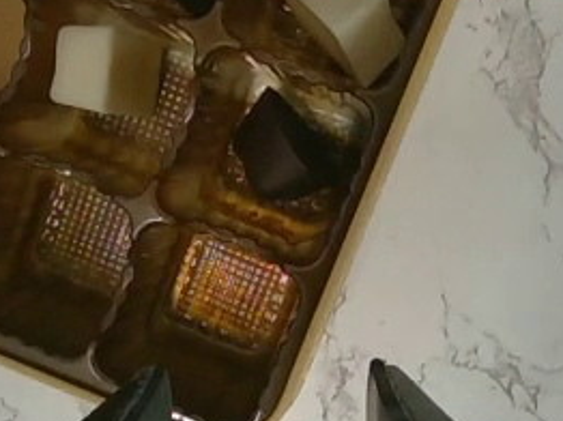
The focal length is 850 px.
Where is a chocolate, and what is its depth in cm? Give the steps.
Pixel: (106, 65)
Edges: (101, 113), (112, 25)
Apparent span = √((112 - 101)² + (113 - 25)²) = 89 px
Physical span ≈ 2.1 cm
Distance from the camera = focal length · physical span / apparent span = 850 · 2.1 / 89 = 20.1 cm
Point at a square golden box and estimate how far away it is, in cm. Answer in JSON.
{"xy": [220, 288], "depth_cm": 24.3}
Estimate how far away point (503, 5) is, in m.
0.23
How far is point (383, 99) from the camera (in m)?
0.18
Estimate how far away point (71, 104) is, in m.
0.21
